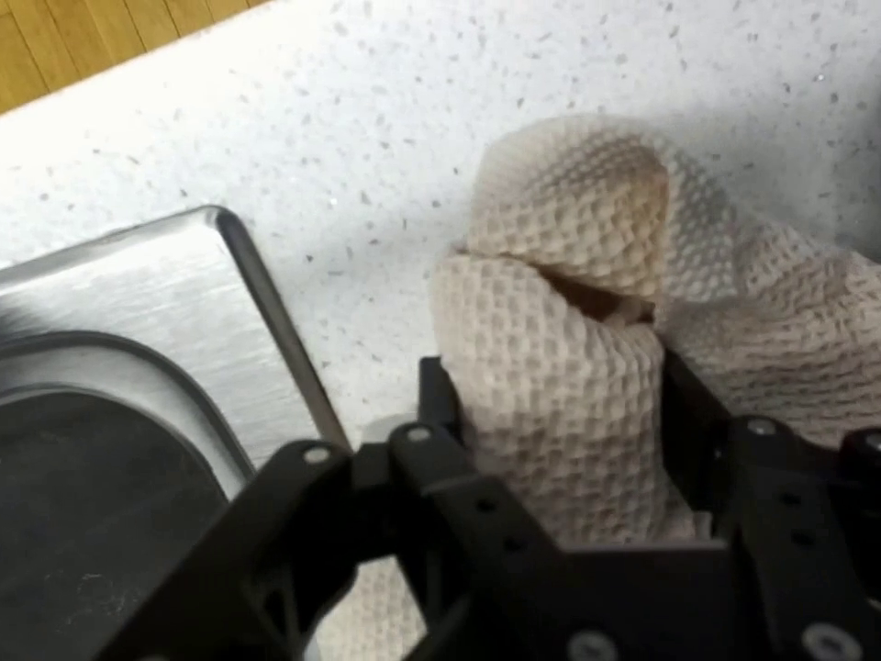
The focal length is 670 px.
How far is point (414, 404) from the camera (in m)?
0.204
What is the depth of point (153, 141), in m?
0.187
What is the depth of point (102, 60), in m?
1.029
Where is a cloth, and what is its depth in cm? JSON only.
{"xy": [557, 349], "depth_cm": 14.6}
